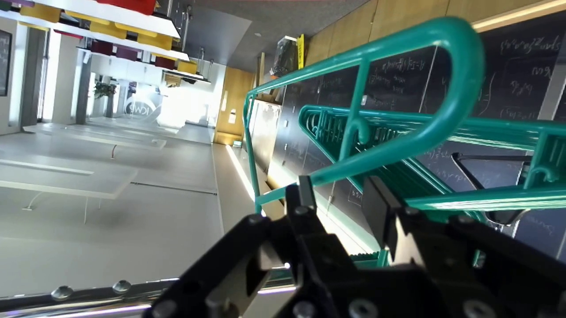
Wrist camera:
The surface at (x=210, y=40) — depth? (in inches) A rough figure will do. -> 256 in
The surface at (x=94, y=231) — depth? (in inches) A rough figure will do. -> 116 in
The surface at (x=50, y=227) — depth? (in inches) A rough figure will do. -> 112 in
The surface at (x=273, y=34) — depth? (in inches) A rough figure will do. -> 203 in
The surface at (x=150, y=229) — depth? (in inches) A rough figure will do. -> 127 in
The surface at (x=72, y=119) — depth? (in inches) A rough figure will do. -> 277 in
